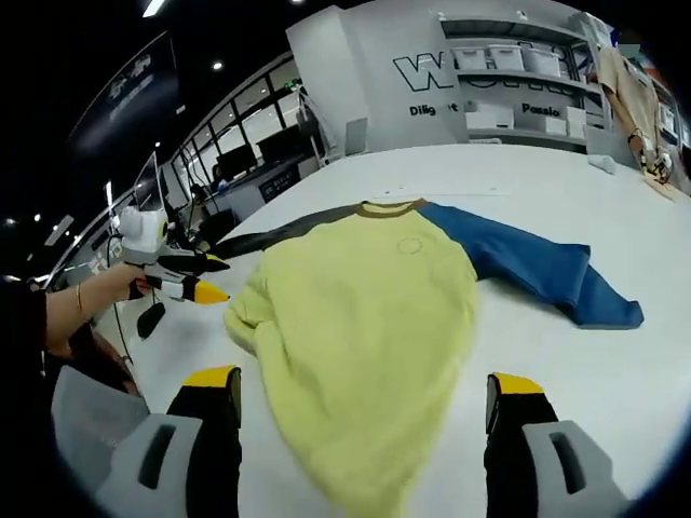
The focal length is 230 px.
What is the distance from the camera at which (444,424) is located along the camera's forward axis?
11.7 centimetres

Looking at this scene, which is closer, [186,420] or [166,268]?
[186,420]

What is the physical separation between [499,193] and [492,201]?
0.039 meters

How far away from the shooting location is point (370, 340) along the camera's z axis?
189 millimetres

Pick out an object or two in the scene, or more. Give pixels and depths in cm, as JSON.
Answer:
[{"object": "sleeve", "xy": [540, 270], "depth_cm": 18.4}, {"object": "garment", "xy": [367, 324], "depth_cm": 20.4}]

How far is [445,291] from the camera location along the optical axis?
8.12 inches

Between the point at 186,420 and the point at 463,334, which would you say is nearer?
the point at 186,420

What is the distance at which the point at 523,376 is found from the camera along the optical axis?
12.1 cm

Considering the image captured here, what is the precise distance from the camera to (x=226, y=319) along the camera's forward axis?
0.837 ft

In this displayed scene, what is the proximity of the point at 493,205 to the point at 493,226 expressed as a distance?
0.072m

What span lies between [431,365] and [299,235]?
1.058 ft

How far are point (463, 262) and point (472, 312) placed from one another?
0.214ft

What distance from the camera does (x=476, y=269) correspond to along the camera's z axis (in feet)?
0.722

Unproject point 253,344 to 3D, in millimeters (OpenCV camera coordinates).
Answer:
(-105, 84, 217)

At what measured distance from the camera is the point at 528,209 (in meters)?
0.280

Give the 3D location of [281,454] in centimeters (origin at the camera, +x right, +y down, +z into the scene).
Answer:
(-5.5, 14.7, 12.5)

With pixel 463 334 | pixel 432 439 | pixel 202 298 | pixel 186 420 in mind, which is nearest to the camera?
pixel 186 420

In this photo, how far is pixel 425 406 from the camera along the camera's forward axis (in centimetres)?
13.1
